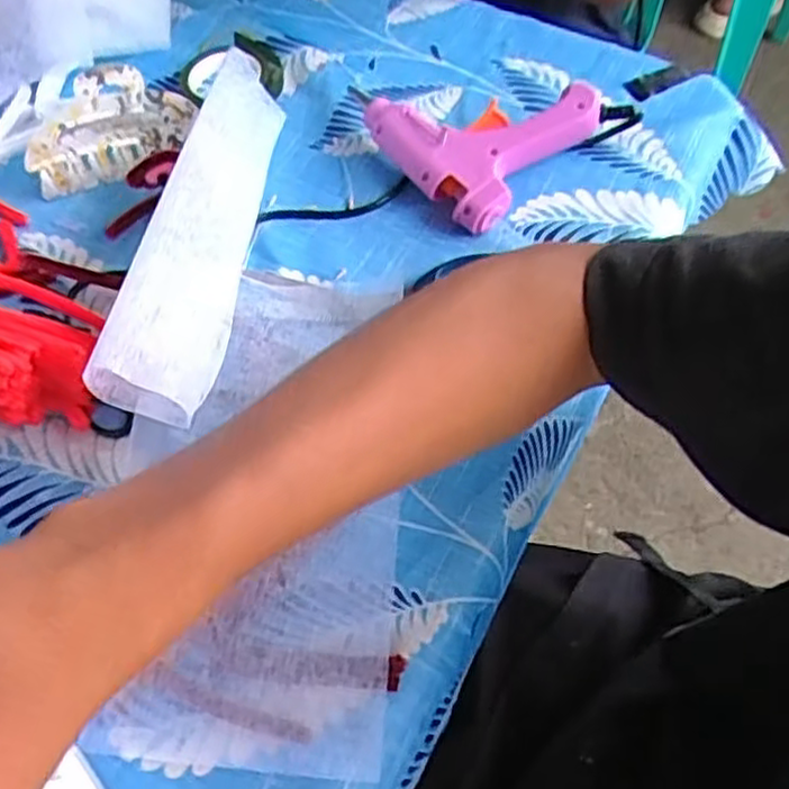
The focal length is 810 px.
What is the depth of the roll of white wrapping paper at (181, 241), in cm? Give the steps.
Edge pixels: (258, 67), (112, 405)
Real size ≈ 19.0 cm
Size in the image = sqrt((258 - 112)^2 + (405 - 67)^2) = 368 px
Depth = focal length * real size / size in the image = 810 * 19.0 / 368 = 41.8 cm
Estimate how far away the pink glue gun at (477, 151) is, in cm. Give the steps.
Edge pixels: (363, 123), (639, 115)
Real size ≈ 16.6 cm
Size in the image = sqrt((639 - 363)^2 + (123 - 115)^2) = 276 px
Depth = focal length * real size / size in the image = 810 * 16.6 / 276 = 48.7 cm
